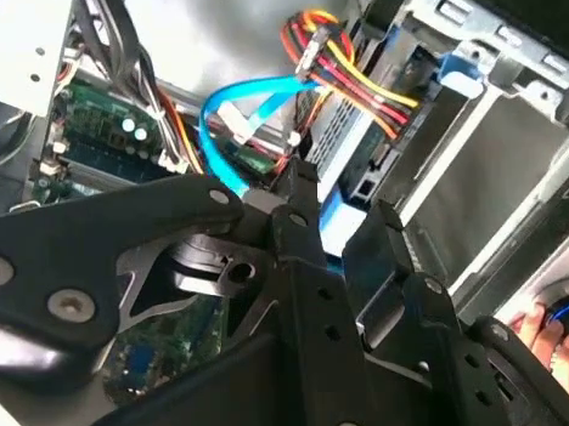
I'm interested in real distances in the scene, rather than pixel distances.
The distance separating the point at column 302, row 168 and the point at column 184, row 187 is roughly 5.0 cm.
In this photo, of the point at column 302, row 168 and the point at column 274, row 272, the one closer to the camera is the point at column 274, row 272.
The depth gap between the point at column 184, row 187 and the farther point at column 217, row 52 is 22.8 cm.
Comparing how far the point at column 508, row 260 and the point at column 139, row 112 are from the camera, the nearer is the point at column 508, row 260.
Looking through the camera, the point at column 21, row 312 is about 6.4 cm away.
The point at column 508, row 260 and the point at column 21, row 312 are 20.8 cm apart.
